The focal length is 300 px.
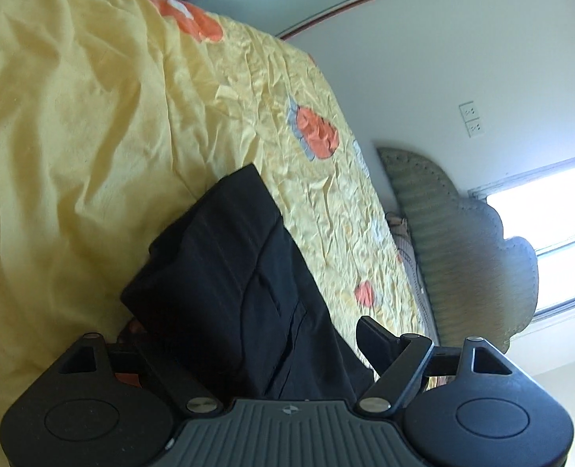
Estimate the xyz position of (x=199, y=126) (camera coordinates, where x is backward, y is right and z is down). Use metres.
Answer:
(-0.195, -0.063, -0.078)

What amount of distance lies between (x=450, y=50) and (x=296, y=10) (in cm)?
74.9

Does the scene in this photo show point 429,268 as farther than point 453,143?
Yes

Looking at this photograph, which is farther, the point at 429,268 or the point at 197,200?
the point at 429,268

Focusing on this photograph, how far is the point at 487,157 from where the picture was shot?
1.243 metres

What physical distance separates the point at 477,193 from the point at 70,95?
1.689 m

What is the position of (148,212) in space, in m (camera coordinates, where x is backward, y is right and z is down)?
(-0.142, -0.072, -0.012)

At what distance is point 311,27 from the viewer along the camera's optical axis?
1.218m

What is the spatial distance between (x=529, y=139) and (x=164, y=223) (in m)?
1.729

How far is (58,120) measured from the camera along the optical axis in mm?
94

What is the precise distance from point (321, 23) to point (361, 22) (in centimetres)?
19.8

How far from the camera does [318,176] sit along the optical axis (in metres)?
0.383

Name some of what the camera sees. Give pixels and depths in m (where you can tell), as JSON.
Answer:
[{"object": "black pants", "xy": [229, 286]}, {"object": "yellow bedspread", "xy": [75, 152], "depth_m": 0.105}]

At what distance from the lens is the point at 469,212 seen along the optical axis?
1356 millimetres

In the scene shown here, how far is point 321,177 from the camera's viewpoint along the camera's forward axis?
389 mm

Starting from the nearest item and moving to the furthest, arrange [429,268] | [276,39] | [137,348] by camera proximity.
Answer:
1. [137,348]
2. [276,39]
3. [429,268]

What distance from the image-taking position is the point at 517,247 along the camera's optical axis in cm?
132.7

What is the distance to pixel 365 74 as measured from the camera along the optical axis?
126.4 centimetres
